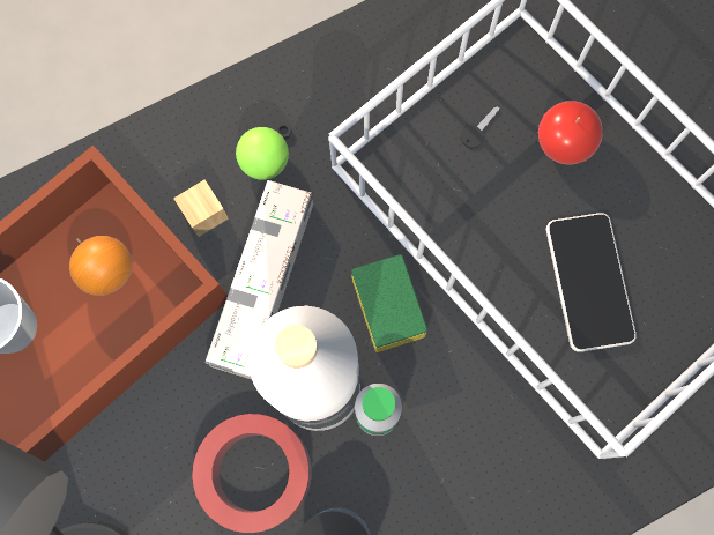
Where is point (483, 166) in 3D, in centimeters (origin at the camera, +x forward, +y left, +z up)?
(101.9, -14.1, 11.2)

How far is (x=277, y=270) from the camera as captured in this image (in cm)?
95.2

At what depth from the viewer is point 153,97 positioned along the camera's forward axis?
6.692 feet

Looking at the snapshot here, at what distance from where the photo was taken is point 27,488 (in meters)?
0.498

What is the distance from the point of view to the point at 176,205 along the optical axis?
1.014 m

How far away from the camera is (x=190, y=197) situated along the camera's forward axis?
0.975m

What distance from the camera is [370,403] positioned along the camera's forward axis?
32.77 inches

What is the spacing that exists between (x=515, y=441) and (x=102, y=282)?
0.456 m

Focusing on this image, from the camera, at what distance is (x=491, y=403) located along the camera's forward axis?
0.960 m

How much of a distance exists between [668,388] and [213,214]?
0.510m

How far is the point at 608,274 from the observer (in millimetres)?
981

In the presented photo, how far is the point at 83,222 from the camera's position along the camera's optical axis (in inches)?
39.65

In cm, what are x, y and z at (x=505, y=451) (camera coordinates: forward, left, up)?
(94.8, -15.4, -19.0)

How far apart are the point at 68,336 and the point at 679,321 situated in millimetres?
652

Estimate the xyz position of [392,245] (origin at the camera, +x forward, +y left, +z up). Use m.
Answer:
(1.000, -0.038, 0.024)
